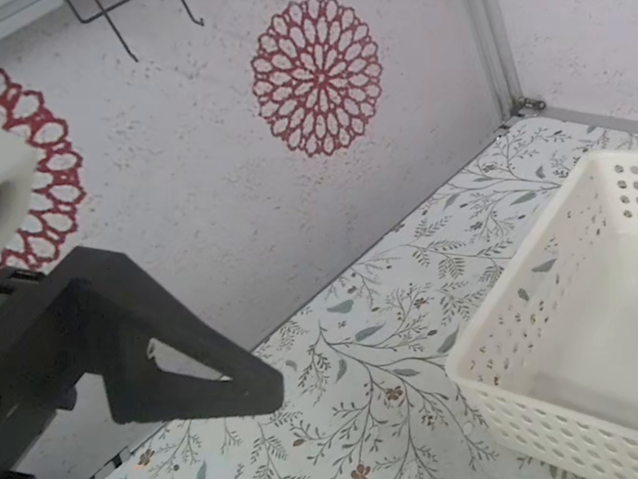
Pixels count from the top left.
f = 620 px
- depth of the surface at (530, 382)
- That's 47.4cm.
- distance the surface at (193, 277) and the surface at (128, 245)
- approx 7.8cm
- How far does the surface at (383, 143) lie from the point of view of this shot?
- I'd estimate 81.2cm.
- How far does the surface at (144, 255) lie from the point of view of this shot?
- 71.2cm from the camera.
- Which is closest to the camera between the surface at (474, 96) and the surface at (128, 245)?
- The surface at (128, 245) is the nearer one.
- How far would I have to move to get from the surface at (413, 2) to the surface at (474, 96) in a straight line?
- Estimated: 15.6cm.
- how far away is the surface at (413, 2) from the camera in this shot
- Approximately 78.0cm.
